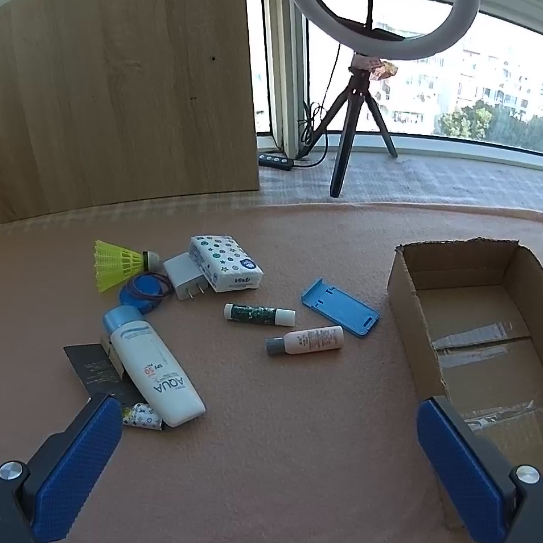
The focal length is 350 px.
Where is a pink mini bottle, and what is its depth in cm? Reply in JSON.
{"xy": [304, 340], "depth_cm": 31.7}
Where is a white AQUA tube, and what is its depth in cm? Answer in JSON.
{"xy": [152, 366], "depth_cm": 29.2}
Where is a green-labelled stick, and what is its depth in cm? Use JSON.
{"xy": [260, 314], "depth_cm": 34.6}
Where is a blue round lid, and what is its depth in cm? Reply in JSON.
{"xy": [147, 287], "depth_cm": 37.9}
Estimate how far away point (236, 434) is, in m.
0.28
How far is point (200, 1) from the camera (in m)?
0.34
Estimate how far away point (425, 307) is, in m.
0.35
